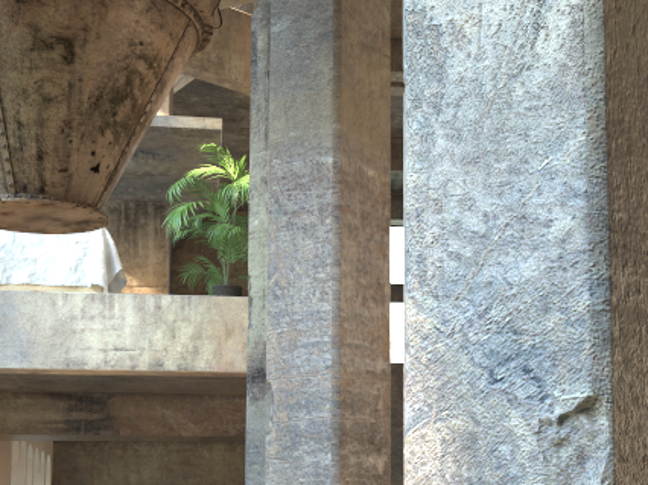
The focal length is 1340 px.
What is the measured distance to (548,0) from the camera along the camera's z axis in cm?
180

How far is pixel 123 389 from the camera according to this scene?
18.7 metres

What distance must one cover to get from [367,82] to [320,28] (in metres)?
0.25

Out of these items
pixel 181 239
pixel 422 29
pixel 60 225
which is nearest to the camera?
pixel 422 29

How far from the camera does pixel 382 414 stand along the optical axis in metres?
4.64

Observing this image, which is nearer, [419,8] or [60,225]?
[419,8]

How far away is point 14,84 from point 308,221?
3.46 metres

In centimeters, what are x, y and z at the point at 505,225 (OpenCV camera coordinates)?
(24, -2, 178)

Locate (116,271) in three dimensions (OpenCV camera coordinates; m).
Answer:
(-1.99, 0.30, 13.25)

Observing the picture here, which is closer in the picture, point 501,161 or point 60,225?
point 501,161

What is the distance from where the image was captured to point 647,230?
179 cm

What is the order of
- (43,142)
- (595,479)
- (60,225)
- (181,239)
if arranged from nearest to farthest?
1. (595,479)
2. (43,142)
3. (60,225)
4. (181,239)

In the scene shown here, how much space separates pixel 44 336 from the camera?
12.4 metres

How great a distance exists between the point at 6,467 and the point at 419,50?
785 inches

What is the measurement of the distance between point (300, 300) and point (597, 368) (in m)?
3.00

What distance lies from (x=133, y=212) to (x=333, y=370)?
21132mm

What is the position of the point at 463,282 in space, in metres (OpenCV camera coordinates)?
(0.19, 0.05, 1.81)

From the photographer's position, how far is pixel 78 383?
18.0m

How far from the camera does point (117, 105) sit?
25.9 feet

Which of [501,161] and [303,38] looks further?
[303,38]

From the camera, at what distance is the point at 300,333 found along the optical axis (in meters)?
4.60

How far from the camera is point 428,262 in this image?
185 centimetres

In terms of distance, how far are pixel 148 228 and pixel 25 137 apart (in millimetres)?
17913
